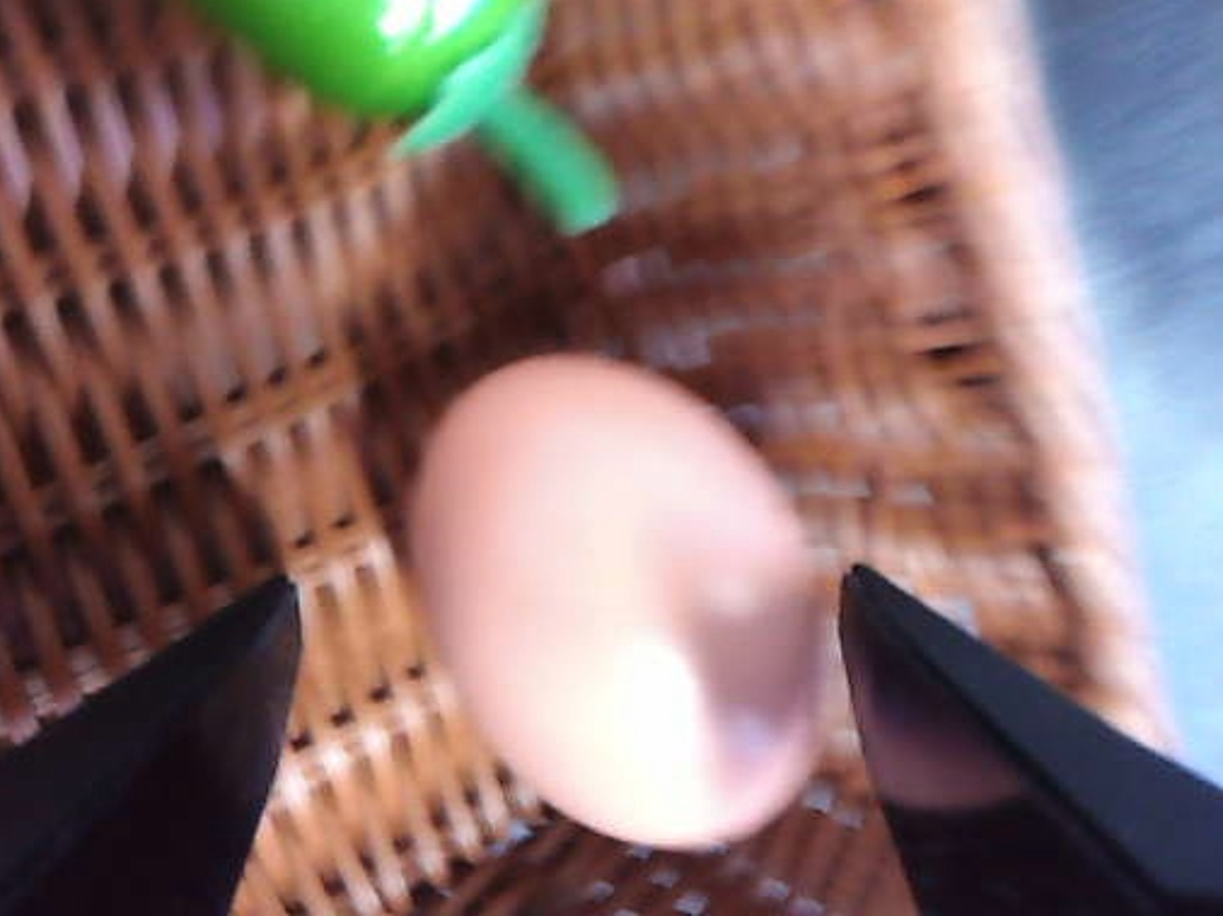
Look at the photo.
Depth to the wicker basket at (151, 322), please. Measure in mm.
129 millimeters.

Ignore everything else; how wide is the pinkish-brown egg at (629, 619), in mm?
43 millimeters.

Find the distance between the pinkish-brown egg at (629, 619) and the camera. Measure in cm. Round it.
12 centimeters.

